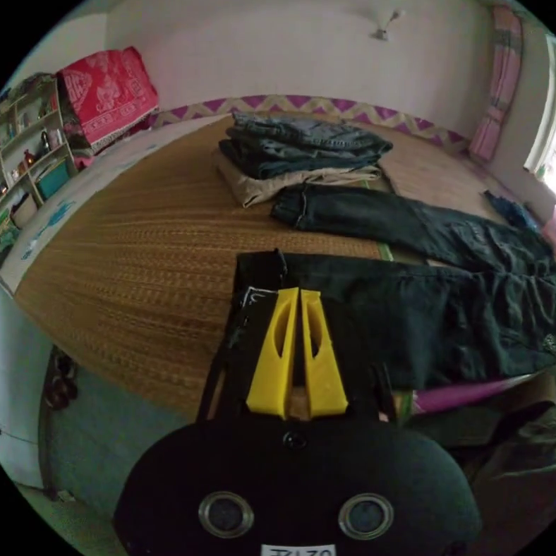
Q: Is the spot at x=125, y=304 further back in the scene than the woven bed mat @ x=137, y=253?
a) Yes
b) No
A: b) No
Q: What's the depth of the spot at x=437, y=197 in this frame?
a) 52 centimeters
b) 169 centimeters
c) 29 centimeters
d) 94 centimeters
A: a) 52 centimeters
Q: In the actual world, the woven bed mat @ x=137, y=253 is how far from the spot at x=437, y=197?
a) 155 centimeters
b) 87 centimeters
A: b) 87 centimeters
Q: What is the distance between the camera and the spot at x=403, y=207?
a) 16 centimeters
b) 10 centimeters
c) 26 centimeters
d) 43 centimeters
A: d) 43 centimeters
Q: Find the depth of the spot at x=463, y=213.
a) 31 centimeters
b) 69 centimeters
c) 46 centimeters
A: c) 46 centimeters
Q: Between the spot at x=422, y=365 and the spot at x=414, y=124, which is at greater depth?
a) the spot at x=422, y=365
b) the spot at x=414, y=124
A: b) the spot at x=414, y=124
